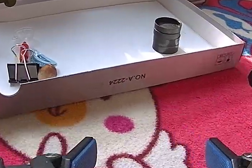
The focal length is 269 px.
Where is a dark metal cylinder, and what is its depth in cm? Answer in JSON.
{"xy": [167, 35], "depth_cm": 31.5}
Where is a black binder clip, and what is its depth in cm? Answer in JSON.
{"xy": [22, 72], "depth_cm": 25.2}
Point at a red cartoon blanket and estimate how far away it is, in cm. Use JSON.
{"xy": [190, 102], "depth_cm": 26.5}
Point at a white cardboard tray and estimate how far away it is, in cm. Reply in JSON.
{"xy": [118, 81], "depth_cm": 25.0}
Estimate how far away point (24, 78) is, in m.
0.253
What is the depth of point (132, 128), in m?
0.228
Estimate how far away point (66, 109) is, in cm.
23.7
